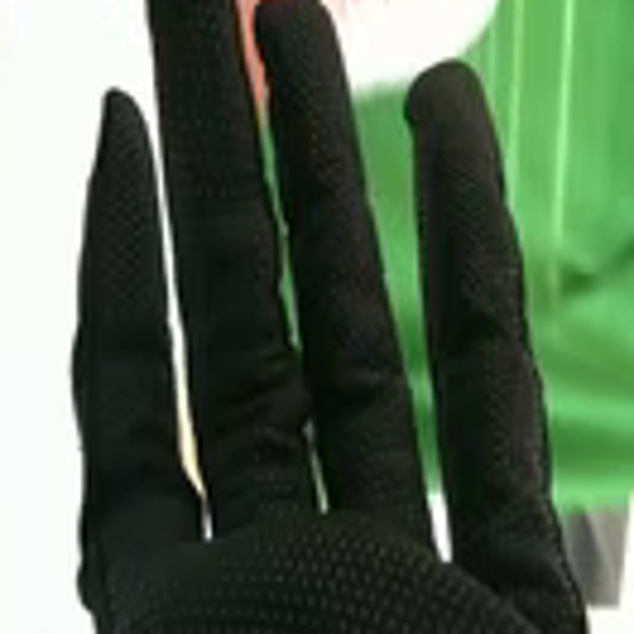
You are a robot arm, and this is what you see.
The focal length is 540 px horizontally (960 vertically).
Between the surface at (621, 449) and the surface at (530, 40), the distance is 0.71 m.
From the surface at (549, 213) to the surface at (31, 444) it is 1.46 m.
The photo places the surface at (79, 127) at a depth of 0.27 m.
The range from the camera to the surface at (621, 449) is 1.53 m.
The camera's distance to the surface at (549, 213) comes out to 1.46 m.
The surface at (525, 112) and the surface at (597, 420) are 0.54 m apart.
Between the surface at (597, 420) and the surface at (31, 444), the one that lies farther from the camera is the surface at (597, 420).
